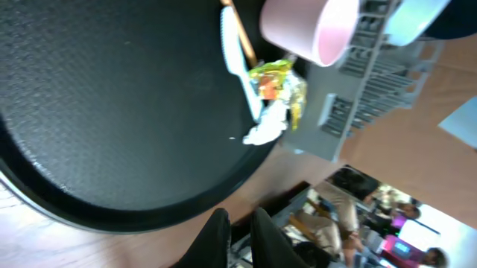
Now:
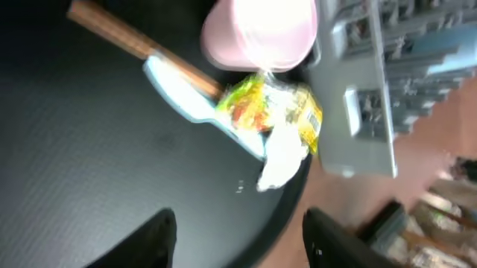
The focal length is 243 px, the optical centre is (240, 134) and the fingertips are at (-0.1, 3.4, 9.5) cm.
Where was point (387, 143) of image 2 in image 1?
[340, 139]
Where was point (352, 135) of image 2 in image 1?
[318, 126]
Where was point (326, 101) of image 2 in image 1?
[310, 95]
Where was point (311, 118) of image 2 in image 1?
[301, 104]
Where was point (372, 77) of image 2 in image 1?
[352, 93]
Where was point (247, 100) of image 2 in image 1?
[274, 74]
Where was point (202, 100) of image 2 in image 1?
[241, 59]
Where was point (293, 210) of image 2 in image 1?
[258, 166]
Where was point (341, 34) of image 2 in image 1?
[347, 52]
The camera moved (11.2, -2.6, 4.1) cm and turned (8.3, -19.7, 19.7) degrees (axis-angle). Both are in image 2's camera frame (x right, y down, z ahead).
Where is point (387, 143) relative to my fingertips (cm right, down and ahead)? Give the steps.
Same point in image 1: (340, 139)
Lens distortion: small
Without the rotation = (340, 139) rotated by (-8.3, 19.7, -19.7) degrees = (459, 120)
Disparity in x = 459 - 387 = 72 px
Pixels from centre = 459 - 240 = 219 px
Depth = (focal length * move right - pixels from centre * move ahead) / disparity = (243 * 11.2 - 219 * 4.1) / 72 = (2721.6 - 897.9) / 72 = 1823.7 / 72 = 25.3 cm
Right of the camera: about 15.5 cm
Down from the camera: about 0.9 cm
Offset = (right, down, depth) - fingertips = (15.5, 0.9, 25.3) - (-0.1, 3.4, 9.5) = (15.6, -2.5, 15.8) cm
Is that point where the fingertips would close? no
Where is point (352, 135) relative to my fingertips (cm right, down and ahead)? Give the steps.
Same point in image 1: (318, 126)
Lens distortion: small
Without the rotation = (318, 126) rotated by (-8.3, 19.7, -19.7) degrees = (421, 116)
Disparity in x = 421 - 352 = 69 px
Pixels from centre = 421 - 240 = 181 px
Depth = (focal length * move right - pixels from centre * move ahead) / disparity = (243 * 11.2 - 181 * 4.1) / 69 = (2721.6 - 742.1) / 69 = 1979.5 / 69 = 28.7 cm
Right of the camera: about 13.4 cm
Down from the camera: about 0.1 cm
Offset = (right, down, depth) - fingertips = (13.4, 0.1, 28.7) - (-0.1, 3.4, 9.5) = (13.5, -3.3, 19.2) cm
Is that point where the fingertips would close? no
